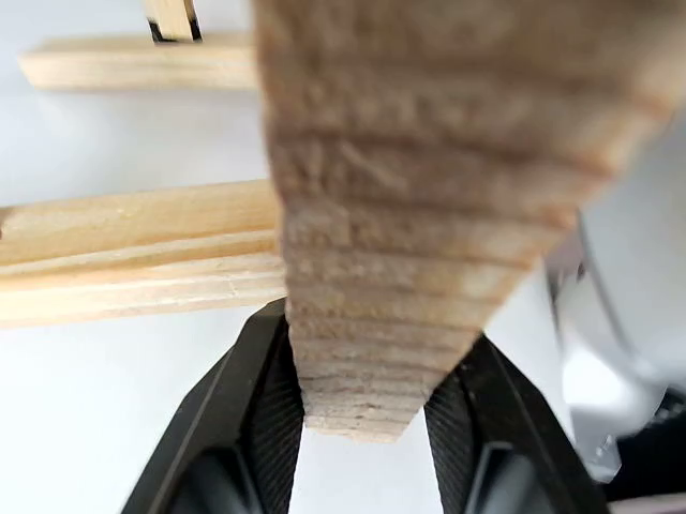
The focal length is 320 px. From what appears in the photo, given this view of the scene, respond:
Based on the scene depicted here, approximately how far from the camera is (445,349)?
0.06 metres

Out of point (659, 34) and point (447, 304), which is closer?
point (659, 34)

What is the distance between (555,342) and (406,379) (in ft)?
0.67

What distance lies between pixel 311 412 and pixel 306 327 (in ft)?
0.11

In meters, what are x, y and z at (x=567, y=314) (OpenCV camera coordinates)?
(0.140, 0.024, 0.211)

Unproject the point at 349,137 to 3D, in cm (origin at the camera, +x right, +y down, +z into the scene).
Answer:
(0.0, -1.6, 3.8)

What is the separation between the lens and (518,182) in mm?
40

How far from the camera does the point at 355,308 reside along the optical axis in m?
0.06

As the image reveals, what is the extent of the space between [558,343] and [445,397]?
7.89 inches

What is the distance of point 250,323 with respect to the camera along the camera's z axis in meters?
0.07

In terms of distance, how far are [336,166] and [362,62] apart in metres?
0.01

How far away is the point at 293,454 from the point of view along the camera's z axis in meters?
0.07

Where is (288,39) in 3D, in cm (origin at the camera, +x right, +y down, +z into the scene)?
(-0.6, -2.3, 3.2)

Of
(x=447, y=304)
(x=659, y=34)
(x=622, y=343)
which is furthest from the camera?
(x=622, y=343)

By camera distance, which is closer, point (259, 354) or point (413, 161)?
point (413, 161)

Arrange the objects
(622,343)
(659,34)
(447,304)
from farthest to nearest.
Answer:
(622,343) > (447,304) > (659,34)

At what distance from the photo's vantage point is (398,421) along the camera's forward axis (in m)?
0.08

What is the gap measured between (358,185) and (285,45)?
0.02 meters

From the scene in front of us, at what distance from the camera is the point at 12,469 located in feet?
0.37

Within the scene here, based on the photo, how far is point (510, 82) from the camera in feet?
0.11

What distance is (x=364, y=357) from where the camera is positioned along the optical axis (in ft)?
0.20

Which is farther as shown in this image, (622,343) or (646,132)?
(622,343)
